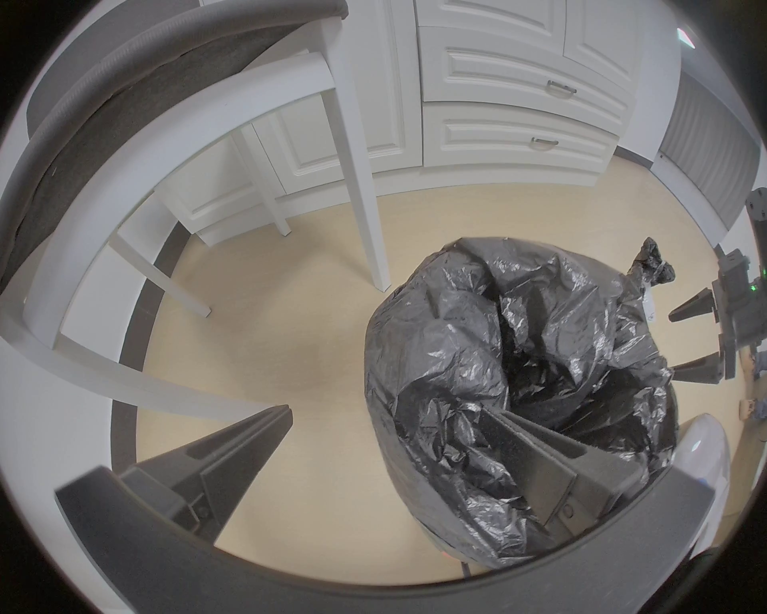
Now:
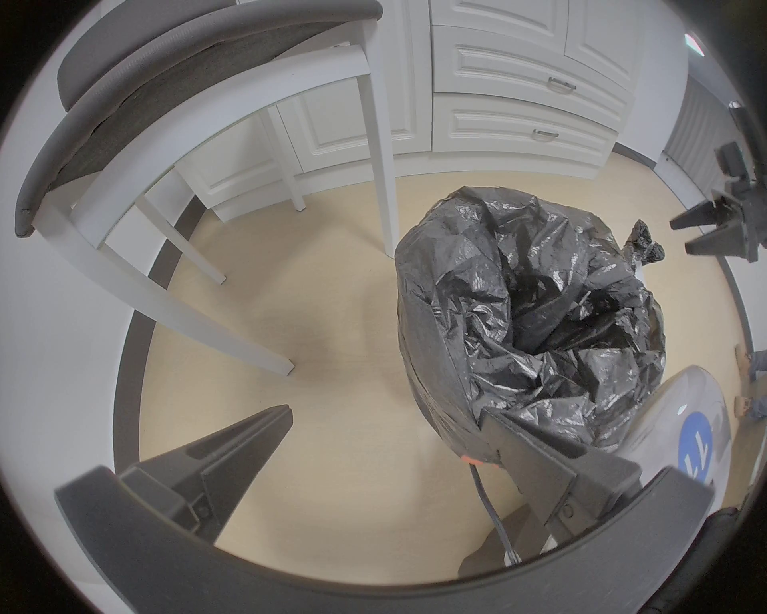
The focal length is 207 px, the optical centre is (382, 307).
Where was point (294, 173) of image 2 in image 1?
[276, 196]
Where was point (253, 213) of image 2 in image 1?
[238, 237]
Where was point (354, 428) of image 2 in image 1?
[346, 478]
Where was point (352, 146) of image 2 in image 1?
[335, 165]
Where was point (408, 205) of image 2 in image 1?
[398, 226]
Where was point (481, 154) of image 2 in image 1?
[476, 166]
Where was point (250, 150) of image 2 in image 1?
[229, 173]
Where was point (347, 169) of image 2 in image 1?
[333, 188]
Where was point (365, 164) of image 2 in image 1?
[352, 182]
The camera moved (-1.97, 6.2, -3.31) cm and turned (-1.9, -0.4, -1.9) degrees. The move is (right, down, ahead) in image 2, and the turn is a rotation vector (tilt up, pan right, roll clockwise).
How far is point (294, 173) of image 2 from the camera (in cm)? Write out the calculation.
Match in image 1: (276, 196)
Lens distortion: too large to triangulate
Depth by eye ≈ 55.1 cm
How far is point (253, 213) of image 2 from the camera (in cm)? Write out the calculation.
Match in image 1: (238, 237)
Lens distortion: too large to triangulate
Depth by eye ≈ 64.3 cm
